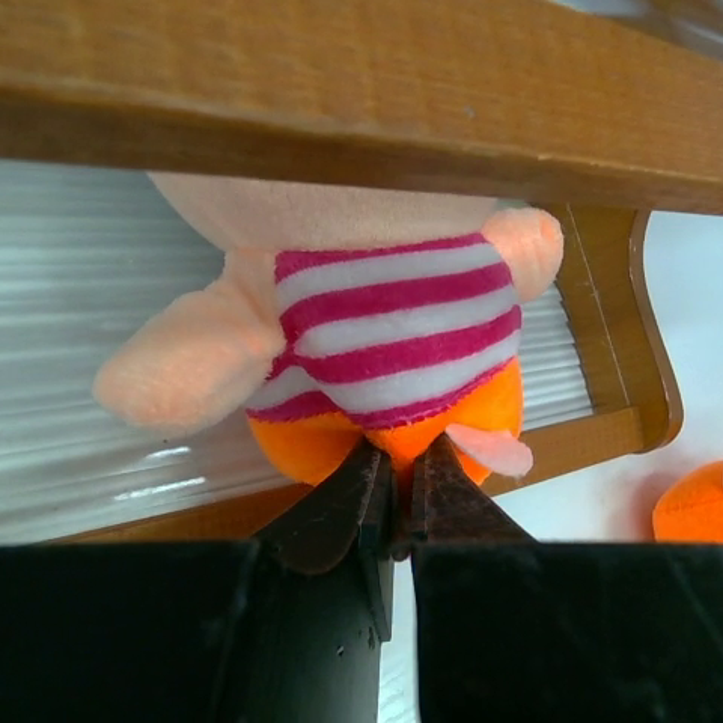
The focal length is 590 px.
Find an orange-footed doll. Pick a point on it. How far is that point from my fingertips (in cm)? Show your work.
Where the fingertips would meet: pixel (408, 434), depth ≈ 14.9 cm
Orange-footed doll: pixel (359, 317), depth ≈ 11.3 cm
Forward = object depth - fingertip depth = 11.3 - 14.9 = -3.6 cm
Right of the fingertips ≈ -0.8 cm
Down from the fingertips ≈ -2.6 cm
Straight-line distance = sqrt(forward^2 + right^2 + down^2) = sqrt((-3.6)^2 + (-0.8)^2 + (-2.6)^2) = 4.5 cm
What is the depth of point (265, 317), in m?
0.12
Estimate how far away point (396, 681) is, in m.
0.19
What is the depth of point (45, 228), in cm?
17.0
